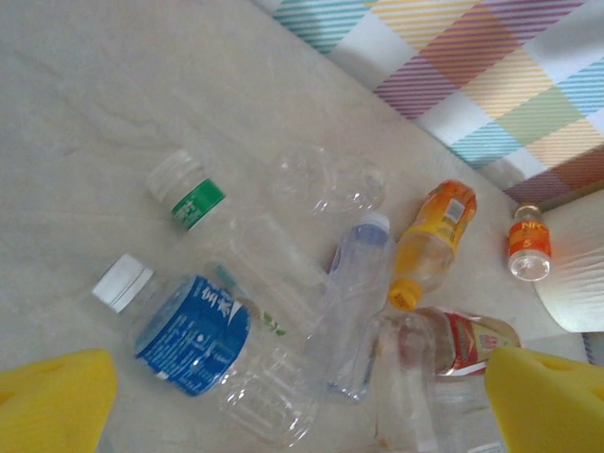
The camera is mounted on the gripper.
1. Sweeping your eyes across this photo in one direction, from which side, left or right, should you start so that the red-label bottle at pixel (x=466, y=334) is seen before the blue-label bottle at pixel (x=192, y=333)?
Right
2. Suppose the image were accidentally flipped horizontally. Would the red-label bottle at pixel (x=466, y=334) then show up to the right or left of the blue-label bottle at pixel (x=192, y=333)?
Left
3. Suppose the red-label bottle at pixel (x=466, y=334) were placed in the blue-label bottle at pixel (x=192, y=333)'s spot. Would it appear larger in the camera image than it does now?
Yes
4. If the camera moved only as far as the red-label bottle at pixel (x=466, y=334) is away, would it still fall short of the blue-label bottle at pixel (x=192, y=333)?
No
